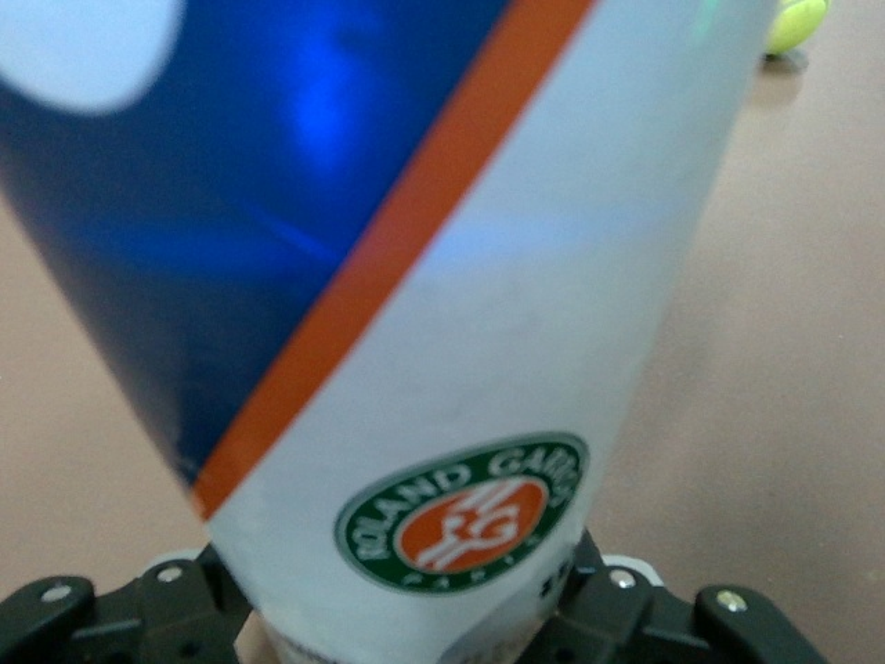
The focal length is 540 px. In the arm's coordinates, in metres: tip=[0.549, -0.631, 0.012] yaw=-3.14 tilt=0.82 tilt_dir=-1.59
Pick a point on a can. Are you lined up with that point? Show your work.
Can: at (416, 277)
Going straight down, the gripper lands at: (414, 553)
Error right in the picture ≈ 0.006 m
Error up in the picture ≈ -0.025 m, after correcting for the viewing angle (in raw pixels, the point is above the landing spot)
Picture right, in the arm's axes = (cos(yaw), sin(yaw)) = (cos(-3.14), sin(-3.14)) = (-1.000, -0.002)
Picture up, in the arm's axes = (-sin(yaw), cos(yaw)) = (0.002, -1.000)
Move = error right * picture right + error up * picture up = 0.006 * (-1.000, -0.002) + (-0.025) * (0.002, -1.000) = (-0.006, 0.025) m
New position = tip + move = (0.549, -0.631) + (-0.006, 0.025) = (0.543, -0.606) m
Length of the move = sqrt((-0.006)^2 + 0.025^2) = 0.026 m
Lined up (within 0.02 m)? 0.026 >= 0.02, so no
